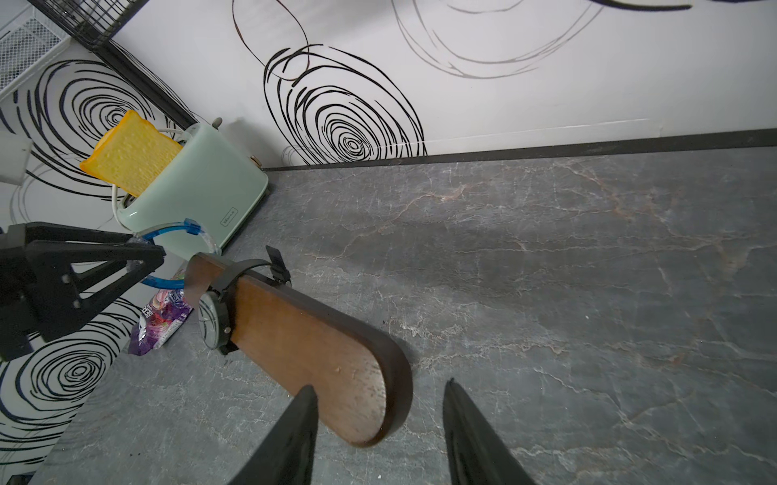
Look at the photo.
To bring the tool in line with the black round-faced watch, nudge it left.
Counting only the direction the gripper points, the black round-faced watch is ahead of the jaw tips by eight centimetres.
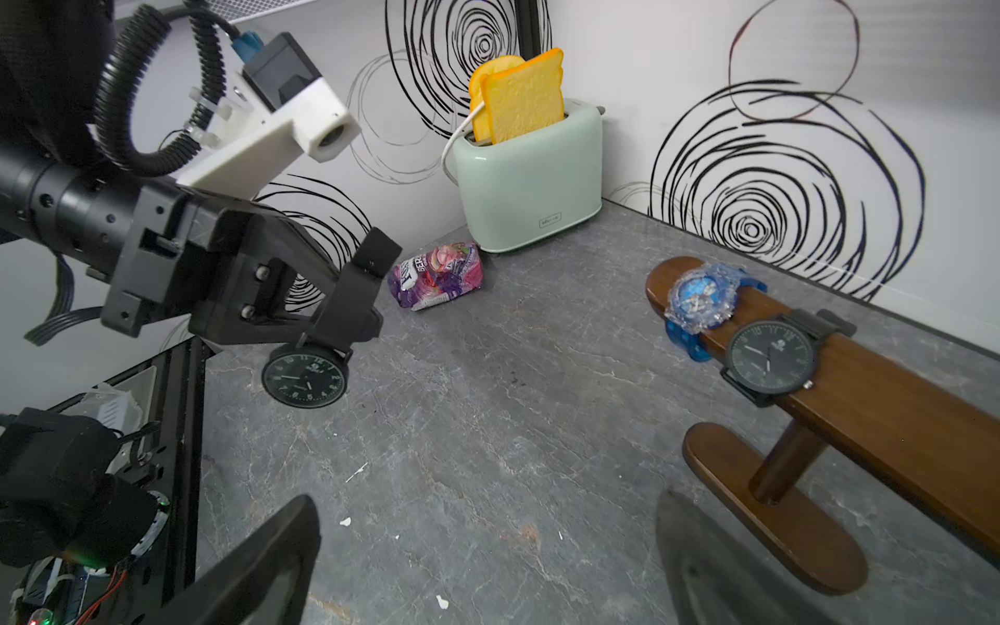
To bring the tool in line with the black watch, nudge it right.
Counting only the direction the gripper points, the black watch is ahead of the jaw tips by eleven centimetres.
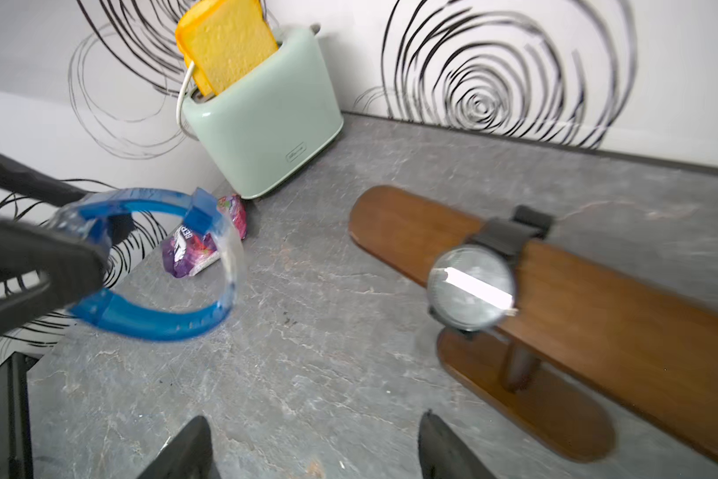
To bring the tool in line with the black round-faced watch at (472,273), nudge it right.
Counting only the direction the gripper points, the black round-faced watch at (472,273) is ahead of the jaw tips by seven centimetres.
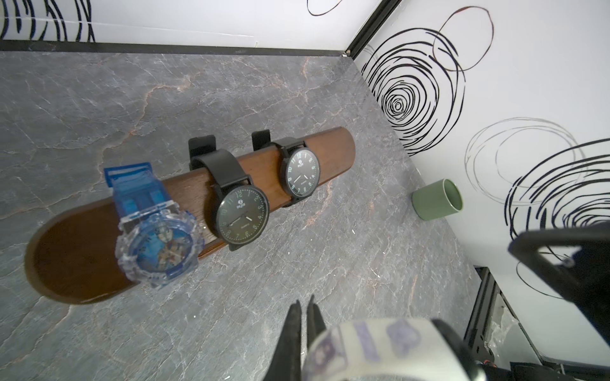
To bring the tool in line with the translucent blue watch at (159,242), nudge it left.
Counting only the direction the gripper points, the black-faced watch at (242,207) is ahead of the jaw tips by six centimetres.
